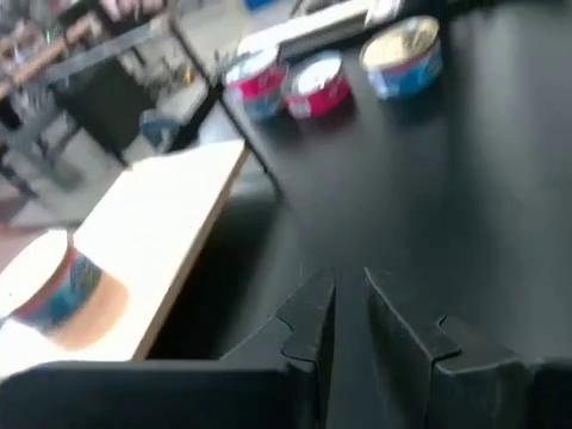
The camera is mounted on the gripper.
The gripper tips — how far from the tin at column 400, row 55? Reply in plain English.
Distance from the fingertips to the tin at column 400, row 55: 37.2 cm.

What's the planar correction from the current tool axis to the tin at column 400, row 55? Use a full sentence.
Go 7.9 cm to the right and 7.9 cm up.

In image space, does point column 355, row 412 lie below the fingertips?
Yes.

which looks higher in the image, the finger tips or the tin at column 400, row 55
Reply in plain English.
The tin at column 400, row 55 is higher in the image.

